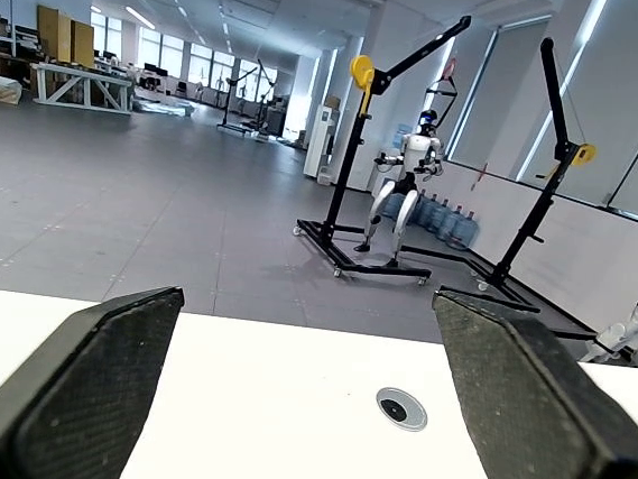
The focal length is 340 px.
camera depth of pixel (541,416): 5.8 centimeters.
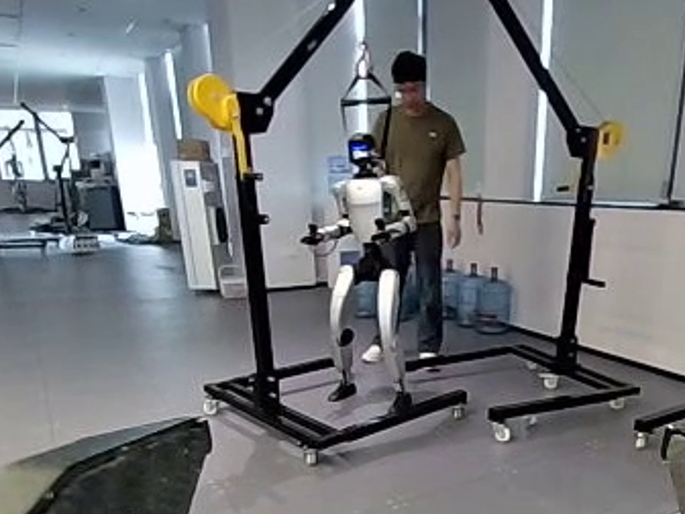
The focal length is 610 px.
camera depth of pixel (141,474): 8.3 centimeters.
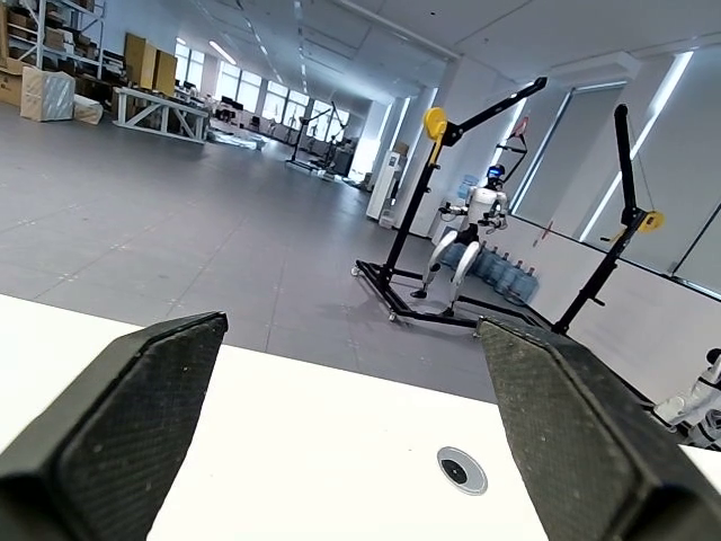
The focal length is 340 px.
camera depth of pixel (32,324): 34.1 centimeters.
